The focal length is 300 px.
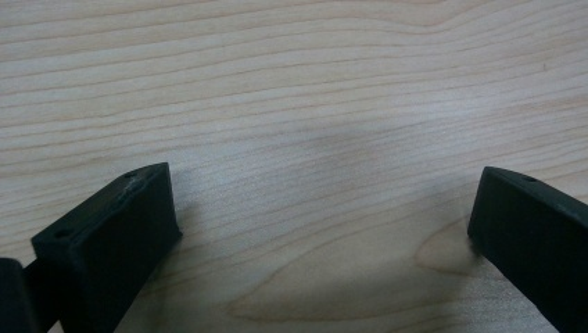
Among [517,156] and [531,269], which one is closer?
[531,269]

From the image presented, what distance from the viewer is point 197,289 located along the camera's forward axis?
0.09 meters

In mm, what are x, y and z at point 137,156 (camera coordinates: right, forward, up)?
(-55, 106, 4)

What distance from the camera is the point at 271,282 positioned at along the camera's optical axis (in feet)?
0.29

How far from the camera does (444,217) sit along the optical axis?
97 mm

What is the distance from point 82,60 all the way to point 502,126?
6.63 inches

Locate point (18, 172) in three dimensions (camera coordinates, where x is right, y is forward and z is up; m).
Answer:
(-0.094, 0.102, -0.002)

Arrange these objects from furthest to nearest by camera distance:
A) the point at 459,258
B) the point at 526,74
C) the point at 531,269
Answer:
the point at 526,74
the point at 459,258
the point at 531,269

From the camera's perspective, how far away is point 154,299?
3.42 inches

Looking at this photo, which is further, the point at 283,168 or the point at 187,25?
the point at 187,25

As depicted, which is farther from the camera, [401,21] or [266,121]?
[401,21]

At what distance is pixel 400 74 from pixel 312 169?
2.20 inches

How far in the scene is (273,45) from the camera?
127 mm

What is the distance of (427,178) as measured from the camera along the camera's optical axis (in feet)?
0.34

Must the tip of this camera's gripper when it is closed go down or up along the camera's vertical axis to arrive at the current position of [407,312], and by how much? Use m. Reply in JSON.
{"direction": "down", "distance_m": 0.036}

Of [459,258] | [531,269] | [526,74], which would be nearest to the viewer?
[531,269]

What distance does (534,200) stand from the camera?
6.4 cm

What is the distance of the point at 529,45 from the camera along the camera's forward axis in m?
0.13

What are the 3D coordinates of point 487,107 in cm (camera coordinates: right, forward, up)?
(7.5, 11.5, 2.3)

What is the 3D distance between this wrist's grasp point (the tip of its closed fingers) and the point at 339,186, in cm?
1.2

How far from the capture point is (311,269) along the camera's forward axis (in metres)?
0.09

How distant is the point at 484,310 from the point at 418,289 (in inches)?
0.76

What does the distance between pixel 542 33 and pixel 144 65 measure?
172 millimetres

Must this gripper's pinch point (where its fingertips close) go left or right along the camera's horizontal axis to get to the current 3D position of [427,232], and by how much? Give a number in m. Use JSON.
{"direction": "right", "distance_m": 0.032}

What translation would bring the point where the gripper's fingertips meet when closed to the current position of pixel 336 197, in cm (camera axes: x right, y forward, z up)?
(0.4, -1.3, -0.4)

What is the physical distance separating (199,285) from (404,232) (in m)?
0.07
